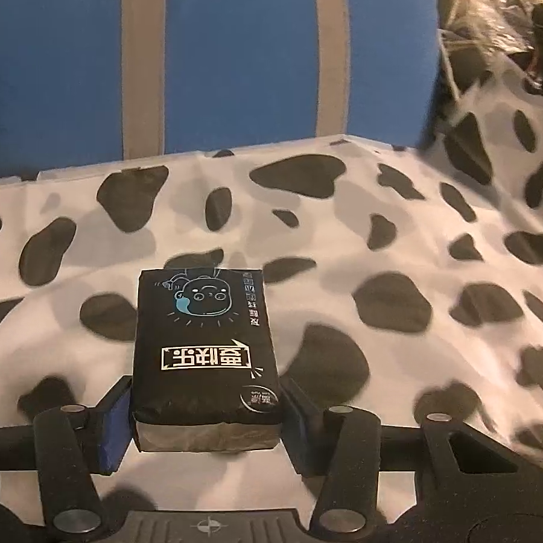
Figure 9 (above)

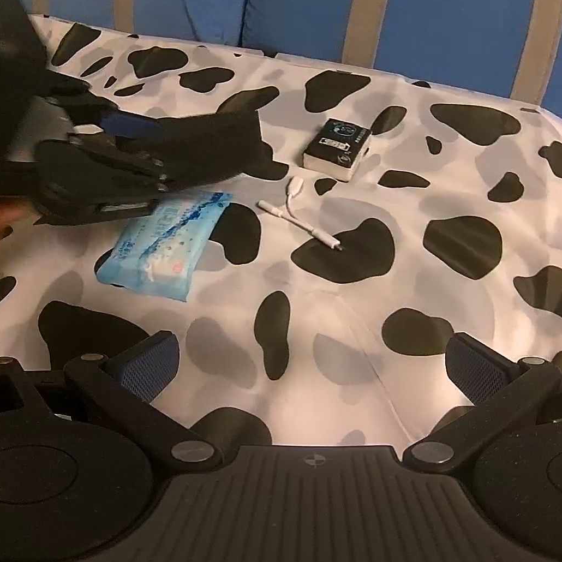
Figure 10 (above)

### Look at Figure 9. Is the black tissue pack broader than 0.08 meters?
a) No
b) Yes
a)

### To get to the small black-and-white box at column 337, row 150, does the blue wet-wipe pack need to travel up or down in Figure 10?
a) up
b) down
a)

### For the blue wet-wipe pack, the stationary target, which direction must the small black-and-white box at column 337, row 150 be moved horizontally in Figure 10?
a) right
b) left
b)

